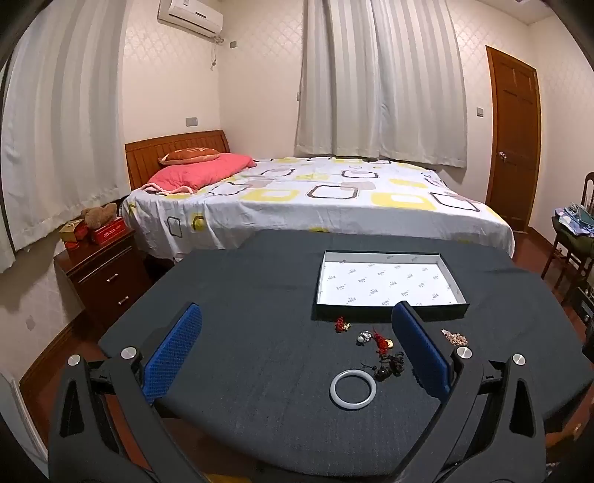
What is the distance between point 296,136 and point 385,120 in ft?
2.912

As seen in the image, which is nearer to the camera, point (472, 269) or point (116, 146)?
point (472, 269)

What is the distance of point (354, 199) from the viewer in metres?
0.886

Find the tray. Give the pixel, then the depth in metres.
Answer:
(386,311), 0.396 metres

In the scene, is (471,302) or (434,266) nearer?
(471,302)

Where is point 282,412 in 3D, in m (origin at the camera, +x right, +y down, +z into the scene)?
(-0.021, 0.244, 0.256)

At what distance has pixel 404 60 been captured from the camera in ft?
4.663

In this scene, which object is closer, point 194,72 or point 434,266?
point 434,266

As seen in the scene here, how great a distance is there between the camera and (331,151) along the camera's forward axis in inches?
80.85

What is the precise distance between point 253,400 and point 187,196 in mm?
1073

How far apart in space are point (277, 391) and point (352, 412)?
0.116m

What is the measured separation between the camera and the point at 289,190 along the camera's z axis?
1.081 metres

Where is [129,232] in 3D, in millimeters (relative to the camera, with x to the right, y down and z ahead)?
(-868, -39, 951)

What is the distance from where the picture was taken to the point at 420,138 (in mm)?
1715

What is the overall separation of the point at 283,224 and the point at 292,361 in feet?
1.994

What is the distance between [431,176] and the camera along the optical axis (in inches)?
58.50

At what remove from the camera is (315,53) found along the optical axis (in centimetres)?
161.8

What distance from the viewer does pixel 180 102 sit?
1590mm
